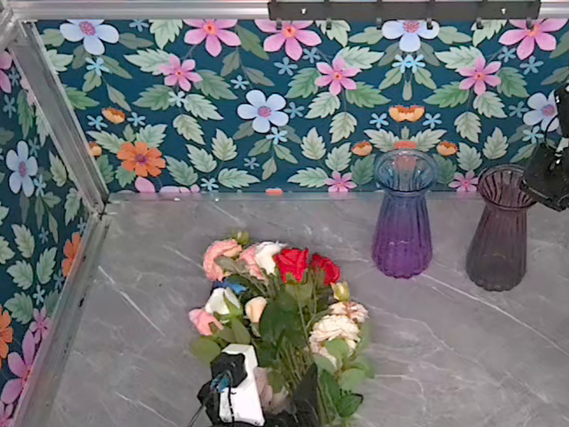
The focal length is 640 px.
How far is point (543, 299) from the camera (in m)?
1.08
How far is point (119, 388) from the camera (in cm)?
97.5
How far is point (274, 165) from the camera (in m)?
1.20
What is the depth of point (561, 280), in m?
1.09
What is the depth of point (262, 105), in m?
1.11
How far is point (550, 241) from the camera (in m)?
1.15
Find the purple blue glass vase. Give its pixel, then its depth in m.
(402, 215), 0.970 m
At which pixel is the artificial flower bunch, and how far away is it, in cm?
(286, 311), 96.7 cm
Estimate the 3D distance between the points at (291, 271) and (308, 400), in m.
0.28
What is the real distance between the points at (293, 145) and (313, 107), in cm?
8.9
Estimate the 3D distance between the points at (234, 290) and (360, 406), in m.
0.28
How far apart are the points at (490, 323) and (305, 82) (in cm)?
50.5
